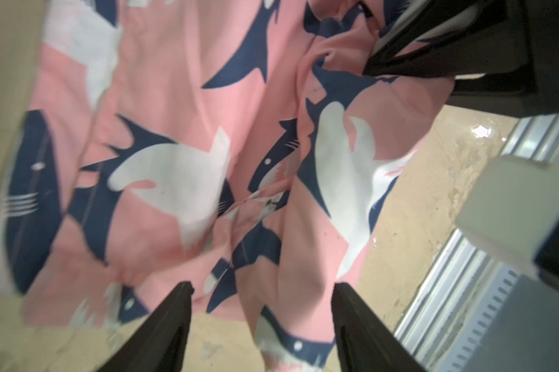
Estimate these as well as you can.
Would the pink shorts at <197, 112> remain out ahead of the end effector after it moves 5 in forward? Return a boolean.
False
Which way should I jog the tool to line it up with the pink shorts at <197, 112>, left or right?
Left.
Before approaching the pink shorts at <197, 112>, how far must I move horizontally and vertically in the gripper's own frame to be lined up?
Left by 1.5 in, up by 2.3 in.
